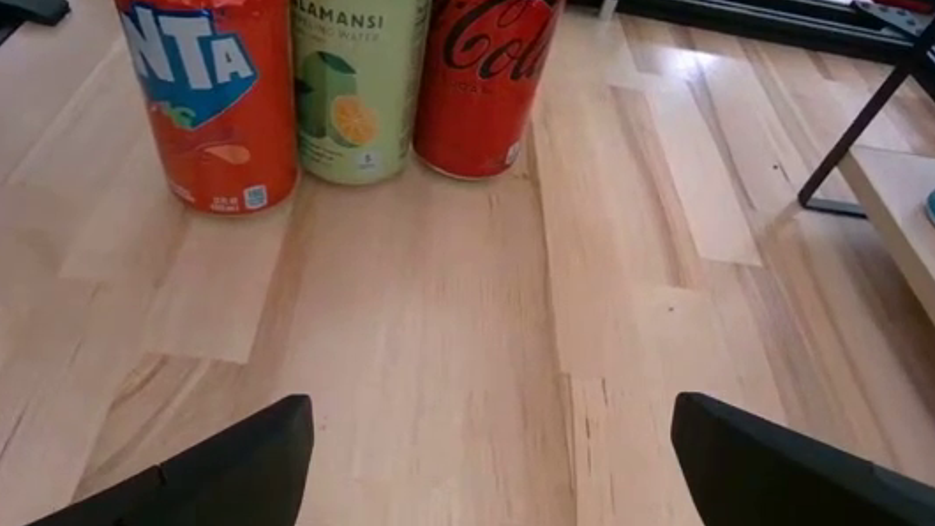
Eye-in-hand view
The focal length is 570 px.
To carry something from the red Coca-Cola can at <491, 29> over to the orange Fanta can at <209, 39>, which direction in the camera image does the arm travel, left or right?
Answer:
left
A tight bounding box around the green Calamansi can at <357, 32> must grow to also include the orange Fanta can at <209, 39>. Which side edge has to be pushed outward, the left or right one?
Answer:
left
